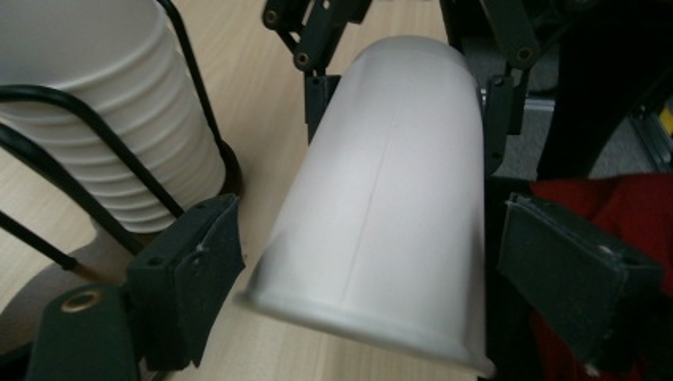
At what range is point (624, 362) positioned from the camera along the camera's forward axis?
0.06m

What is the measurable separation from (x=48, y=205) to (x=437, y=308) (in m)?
0.31

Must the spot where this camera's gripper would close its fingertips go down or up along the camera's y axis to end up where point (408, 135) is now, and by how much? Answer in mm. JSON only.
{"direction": "up", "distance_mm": 22}

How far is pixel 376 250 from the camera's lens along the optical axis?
6.9cm

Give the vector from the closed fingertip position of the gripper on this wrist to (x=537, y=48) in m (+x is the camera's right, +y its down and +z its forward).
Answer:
(0.058, -0.055, 0.001)

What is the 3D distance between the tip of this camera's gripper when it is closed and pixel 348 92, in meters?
0.04

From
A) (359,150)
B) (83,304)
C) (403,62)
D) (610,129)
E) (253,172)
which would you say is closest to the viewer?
(83,304)

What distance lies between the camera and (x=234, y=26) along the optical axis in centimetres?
40.7

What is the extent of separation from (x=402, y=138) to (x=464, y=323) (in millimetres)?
45

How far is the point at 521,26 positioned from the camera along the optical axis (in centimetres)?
11.3

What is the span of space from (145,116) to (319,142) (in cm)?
11.1

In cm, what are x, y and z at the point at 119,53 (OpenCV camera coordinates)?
(-9.3, -5.9, 14.7)

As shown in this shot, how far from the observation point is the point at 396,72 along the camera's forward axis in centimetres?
12.0

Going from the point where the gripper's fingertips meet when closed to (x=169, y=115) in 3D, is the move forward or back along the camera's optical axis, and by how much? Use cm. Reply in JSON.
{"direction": "forward", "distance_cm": 6.7}

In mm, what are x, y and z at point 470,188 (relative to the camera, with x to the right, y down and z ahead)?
(36, -1, 91)

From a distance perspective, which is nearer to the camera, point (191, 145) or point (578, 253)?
point (578, 253)

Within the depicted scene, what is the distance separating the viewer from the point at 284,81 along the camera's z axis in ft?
1.12

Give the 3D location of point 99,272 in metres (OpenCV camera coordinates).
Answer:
(-0.148, 0.051, 0.212)

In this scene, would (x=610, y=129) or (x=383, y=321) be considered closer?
(x=383, y=321)

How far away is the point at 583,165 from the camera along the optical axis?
0.44m

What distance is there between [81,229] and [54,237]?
1.8 cm

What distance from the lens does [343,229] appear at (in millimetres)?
72

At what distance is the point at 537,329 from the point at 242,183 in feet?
0.74

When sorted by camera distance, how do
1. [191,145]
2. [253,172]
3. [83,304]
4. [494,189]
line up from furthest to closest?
[494,189], [253,172], [191,145], [83,304]

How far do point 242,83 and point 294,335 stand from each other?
0.811ft

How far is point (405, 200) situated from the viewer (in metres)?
0.08

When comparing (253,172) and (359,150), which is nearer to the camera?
(359,150)
